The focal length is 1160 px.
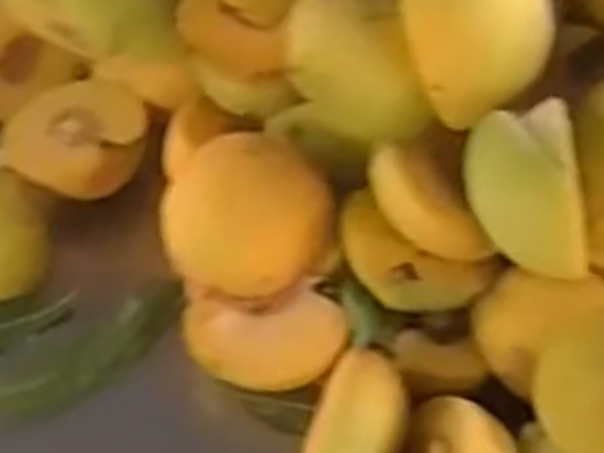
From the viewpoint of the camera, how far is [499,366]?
428 mm

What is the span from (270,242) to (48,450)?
121 millimetres

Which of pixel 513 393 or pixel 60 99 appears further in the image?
pixel 60 99

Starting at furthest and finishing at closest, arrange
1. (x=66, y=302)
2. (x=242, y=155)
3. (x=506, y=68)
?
1. (x=66, y=302)
2. (x=242, y=155)
3. (x=506, y=68)

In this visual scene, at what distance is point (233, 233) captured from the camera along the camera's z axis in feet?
1.48

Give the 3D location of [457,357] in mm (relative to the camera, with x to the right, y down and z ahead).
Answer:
(57, 48, 435)

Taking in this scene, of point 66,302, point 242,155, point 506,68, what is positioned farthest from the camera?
point 66,302

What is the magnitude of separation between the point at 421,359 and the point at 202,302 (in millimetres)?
88

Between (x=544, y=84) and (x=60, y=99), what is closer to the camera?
(x=544, y=84)

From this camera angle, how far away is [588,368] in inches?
15.13

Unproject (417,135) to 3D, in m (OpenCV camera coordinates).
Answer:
(0.042, -0.033, 0.428)

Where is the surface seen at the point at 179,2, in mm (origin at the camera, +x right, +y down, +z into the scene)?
(-49, -89, 460)

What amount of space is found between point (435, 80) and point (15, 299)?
20.6cm

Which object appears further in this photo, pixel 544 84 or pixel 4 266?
pixel 4 266

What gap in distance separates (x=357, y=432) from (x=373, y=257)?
71mm

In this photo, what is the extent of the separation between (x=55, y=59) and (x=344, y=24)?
18.1 cm

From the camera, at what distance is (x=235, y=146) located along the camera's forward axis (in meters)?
0.45

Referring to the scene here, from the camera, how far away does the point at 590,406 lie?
1.245ft

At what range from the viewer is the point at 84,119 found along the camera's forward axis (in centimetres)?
51.2

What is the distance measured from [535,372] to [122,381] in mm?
166

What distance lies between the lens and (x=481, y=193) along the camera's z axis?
15.82 inches

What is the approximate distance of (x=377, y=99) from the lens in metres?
0.43

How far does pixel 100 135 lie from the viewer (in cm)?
50.5
